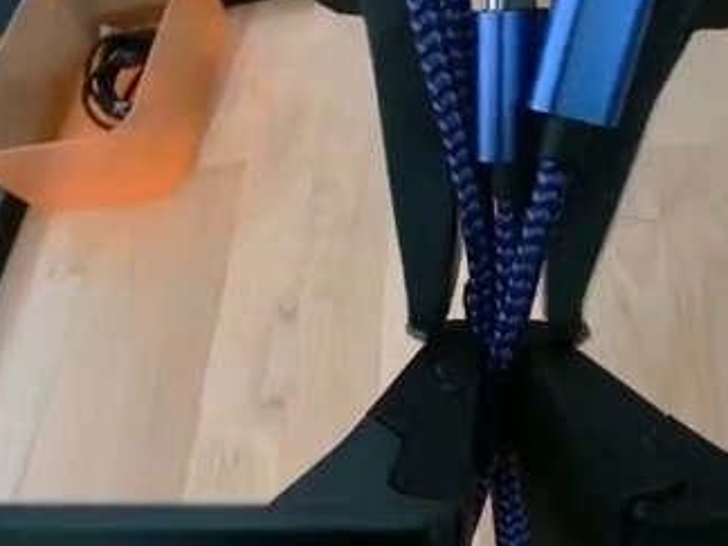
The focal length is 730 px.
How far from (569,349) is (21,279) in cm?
43.7

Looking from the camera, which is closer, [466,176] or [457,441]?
[457,441]

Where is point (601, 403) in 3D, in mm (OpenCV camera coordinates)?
(25, 14, 76)

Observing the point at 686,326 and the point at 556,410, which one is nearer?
the point at 556,410

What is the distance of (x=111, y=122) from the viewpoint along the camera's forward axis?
511 mm

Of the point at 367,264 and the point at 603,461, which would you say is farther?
the point at 367,264

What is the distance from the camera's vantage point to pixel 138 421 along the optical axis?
1.255 feet

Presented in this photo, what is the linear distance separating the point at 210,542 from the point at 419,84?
0.071m

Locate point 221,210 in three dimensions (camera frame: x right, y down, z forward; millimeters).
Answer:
(-83, -38, 440)

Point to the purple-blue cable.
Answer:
(497, 156)

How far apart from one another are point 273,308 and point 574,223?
30.9 centimetres

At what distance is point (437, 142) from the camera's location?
0.094 metres

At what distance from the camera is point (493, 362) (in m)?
0.094

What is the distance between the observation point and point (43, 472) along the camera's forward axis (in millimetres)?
385

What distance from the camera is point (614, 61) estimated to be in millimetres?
82

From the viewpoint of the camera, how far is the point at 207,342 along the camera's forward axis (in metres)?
0.393

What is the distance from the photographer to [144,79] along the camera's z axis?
0.422 m
